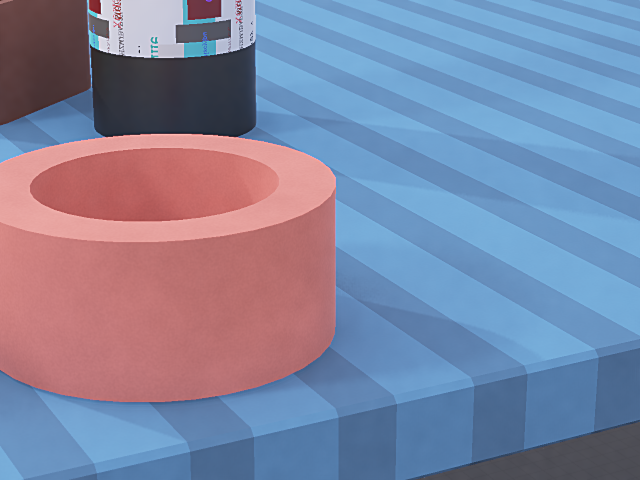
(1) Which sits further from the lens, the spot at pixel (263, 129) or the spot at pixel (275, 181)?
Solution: the spot at pixel (263, 129)
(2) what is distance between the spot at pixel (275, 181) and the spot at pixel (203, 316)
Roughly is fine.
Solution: 7 cm
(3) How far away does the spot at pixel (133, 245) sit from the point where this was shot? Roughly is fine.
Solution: 42 cm
